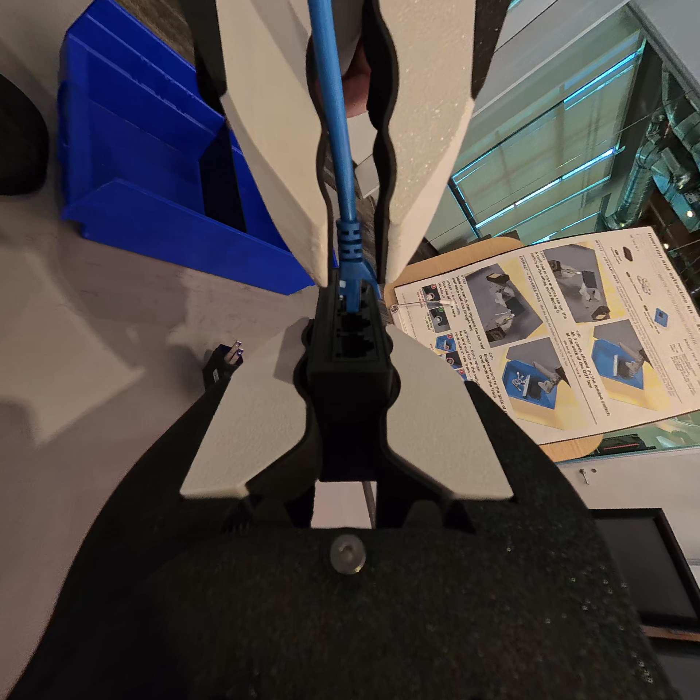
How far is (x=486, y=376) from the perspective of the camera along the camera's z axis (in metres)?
0.434

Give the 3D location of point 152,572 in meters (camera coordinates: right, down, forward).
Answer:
(-0.033, 0.037, 0.049)

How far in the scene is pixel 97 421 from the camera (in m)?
0.244

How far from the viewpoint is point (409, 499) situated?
0.070m

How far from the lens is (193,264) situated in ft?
1.142

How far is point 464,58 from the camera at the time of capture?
8.0cm

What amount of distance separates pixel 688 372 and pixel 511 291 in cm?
25.2

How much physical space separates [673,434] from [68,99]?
603.7 cm

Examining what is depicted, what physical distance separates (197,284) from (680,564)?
118.0cm

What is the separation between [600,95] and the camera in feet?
10.977

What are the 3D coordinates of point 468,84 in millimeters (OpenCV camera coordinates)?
(33, -74, 82)

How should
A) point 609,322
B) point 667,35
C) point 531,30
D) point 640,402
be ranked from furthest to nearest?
point 531,30
point 667,35
point 609,322
point 640,402

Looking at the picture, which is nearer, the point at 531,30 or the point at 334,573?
the point at 334,573

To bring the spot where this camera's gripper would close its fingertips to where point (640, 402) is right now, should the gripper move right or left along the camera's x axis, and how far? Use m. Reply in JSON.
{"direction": "right", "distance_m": 0.383}

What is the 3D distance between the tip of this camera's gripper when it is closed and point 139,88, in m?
0.415

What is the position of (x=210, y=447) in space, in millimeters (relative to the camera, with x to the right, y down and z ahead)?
(-33, 23, 70)

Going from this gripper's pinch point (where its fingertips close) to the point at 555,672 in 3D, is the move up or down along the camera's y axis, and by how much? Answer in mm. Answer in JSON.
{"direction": "down", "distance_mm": 52}

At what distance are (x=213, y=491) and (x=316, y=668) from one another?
36 mm

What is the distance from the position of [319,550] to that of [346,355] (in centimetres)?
5.3

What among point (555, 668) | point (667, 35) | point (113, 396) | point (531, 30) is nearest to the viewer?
point (555, 668)

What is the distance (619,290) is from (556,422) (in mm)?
221

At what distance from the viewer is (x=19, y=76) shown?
0.926ft

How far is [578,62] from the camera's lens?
2.528 metres

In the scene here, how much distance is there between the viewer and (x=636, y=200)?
4184 mm

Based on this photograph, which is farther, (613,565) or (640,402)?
(640,402)

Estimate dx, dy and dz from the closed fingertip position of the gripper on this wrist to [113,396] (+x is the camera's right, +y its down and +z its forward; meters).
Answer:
(-0.208, 0.051, 0.116)

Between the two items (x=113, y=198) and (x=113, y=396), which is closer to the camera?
(x=113, y=198)
